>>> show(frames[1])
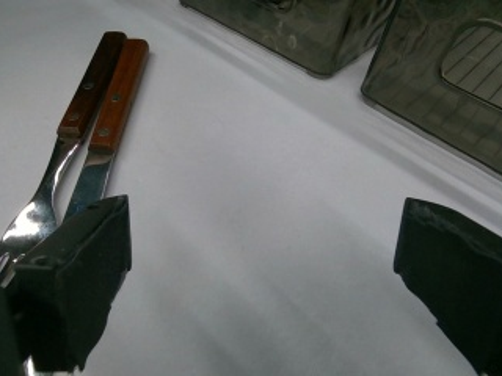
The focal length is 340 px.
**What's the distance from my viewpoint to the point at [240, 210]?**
Approx. 0.157m

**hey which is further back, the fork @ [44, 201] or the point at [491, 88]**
The point at [491, 88]

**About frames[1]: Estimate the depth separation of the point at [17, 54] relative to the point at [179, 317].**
Approx. 0.095m

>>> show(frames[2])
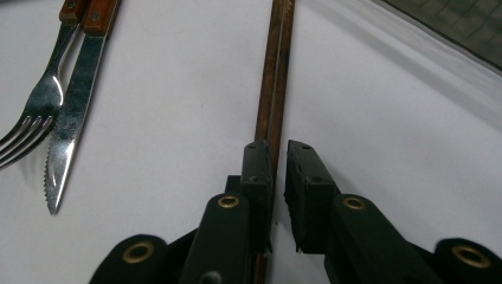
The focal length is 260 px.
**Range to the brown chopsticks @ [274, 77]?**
Approx. 0.141m

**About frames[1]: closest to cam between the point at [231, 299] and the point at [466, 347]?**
The point at [466, 347]

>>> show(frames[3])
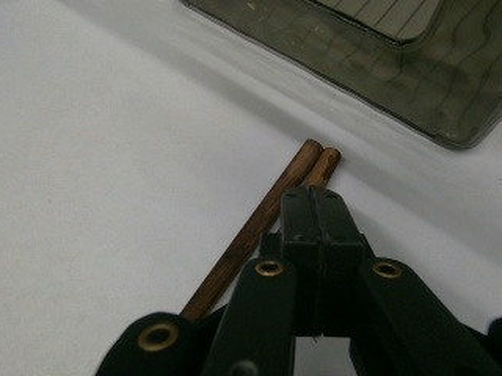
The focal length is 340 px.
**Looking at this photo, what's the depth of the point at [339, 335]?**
Approx. 0.073m

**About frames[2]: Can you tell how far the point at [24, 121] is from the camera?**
Approx. 0.140m

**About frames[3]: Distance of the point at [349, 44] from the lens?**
Approx. 0.114m

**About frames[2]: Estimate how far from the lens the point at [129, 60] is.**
Approx. 0.155m

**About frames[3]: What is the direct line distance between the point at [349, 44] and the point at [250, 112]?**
Approx. 0.043m

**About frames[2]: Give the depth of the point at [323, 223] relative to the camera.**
Approx. 0.072m

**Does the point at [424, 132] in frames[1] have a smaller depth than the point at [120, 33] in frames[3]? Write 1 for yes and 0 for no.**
0

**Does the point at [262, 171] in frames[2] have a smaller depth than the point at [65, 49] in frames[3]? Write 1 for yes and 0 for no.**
1

